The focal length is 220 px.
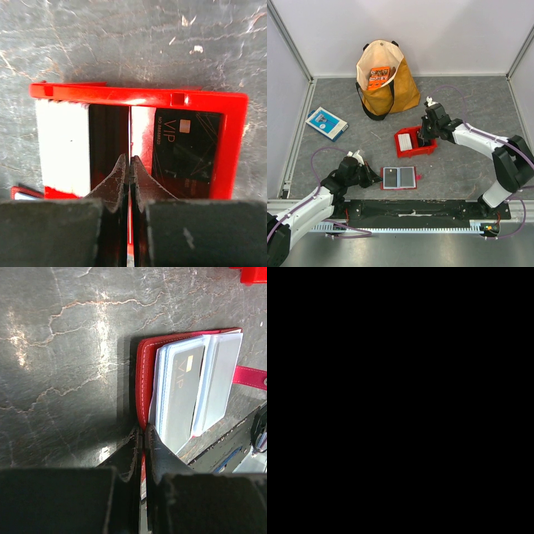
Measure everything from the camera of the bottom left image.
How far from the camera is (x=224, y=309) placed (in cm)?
18.6

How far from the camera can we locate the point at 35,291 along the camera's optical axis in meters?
0.08

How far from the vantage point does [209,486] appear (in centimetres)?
3.1

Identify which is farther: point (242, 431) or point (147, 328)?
point (242, 431)

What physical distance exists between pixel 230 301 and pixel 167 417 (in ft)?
0.41

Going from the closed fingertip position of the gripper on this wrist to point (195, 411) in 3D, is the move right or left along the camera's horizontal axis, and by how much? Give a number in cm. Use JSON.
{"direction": "right", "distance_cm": 4.6}

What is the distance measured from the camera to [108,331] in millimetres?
110

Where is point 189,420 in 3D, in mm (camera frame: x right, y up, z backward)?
(47, -17, -182)

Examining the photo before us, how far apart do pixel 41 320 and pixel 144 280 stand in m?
0.06

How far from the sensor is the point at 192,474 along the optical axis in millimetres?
33

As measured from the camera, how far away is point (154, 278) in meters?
0.12

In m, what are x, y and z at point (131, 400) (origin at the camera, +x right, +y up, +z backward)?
(-0.001, 0.000, -0.139)

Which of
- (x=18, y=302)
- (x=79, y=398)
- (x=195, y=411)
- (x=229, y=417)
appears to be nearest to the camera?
(x=18, y=302)

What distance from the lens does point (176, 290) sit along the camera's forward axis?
13.5 cm

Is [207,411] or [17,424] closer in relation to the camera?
[17,424]

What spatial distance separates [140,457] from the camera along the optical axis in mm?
90

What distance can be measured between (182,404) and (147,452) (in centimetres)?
7.3

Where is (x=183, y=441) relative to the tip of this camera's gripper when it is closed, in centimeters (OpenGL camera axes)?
(3.7, -1.6, -3.9)

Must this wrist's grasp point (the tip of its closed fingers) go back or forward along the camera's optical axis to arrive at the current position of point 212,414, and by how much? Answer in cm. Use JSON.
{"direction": "forward", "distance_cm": 6.5}

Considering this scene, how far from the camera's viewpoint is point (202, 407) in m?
0.19

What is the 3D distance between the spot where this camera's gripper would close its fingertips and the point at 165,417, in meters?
0.02

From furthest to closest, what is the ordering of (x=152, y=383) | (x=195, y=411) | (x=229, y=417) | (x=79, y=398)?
1. (x=229, y=417)
2. (x=195, y=411)
3. (x=152, y=383)
4. (x=79, y=398)

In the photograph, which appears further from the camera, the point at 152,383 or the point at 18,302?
the point at 152,383

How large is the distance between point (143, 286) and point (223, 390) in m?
0.14

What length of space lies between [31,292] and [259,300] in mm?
247

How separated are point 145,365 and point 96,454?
0.06m

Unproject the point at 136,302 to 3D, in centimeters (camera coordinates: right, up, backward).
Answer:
(0.2, 5.2, -11.6)
